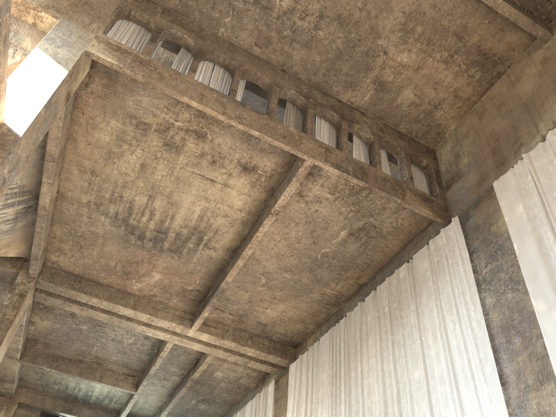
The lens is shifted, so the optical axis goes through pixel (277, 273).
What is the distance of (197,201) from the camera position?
37.1ft

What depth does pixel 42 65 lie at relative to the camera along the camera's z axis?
742cm

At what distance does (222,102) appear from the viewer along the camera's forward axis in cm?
911

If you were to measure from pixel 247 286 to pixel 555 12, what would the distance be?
374 inches

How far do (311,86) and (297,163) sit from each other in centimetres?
238

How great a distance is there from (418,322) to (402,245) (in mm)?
2549

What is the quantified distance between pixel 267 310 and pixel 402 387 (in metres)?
5.61

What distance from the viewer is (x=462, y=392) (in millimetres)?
8294

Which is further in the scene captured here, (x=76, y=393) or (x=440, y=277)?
(x=76, y=393)

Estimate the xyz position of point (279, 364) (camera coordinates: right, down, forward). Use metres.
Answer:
(0.06, 3.01, 15.78)

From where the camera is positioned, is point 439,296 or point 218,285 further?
point 218,285

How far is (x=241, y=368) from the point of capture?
683 inches

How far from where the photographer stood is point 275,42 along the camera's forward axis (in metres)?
10.5

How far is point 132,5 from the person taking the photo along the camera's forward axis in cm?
958

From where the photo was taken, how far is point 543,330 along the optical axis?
7.19 metres

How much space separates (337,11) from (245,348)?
382 inches

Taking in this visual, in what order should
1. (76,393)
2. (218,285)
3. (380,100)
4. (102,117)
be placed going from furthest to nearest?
(76,393)
(218,285)
(380,100)
(102,117)

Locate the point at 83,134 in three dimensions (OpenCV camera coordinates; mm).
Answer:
(-4127, -2928, 10117)

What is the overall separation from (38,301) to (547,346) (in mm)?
14013

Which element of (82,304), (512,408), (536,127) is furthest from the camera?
(82,304)

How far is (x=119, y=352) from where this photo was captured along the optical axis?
17.1 meters

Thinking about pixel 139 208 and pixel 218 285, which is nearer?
pixel 139 208

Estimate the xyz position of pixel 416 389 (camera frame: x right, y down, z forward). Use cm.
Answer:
(272, 228, 937)
